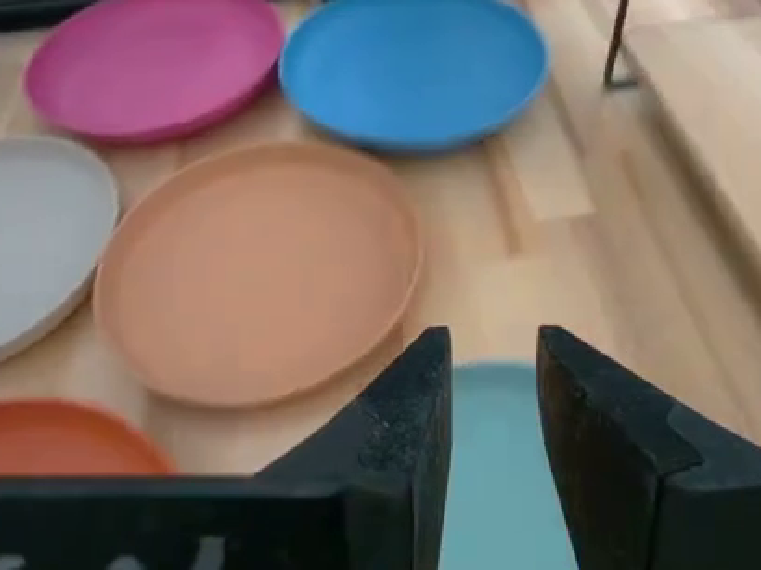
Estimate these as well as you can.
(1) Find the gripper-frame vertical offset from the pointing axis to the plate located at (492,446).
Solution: Jog 141 mm down.
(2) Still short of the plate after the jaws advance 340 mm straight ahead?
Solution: No.
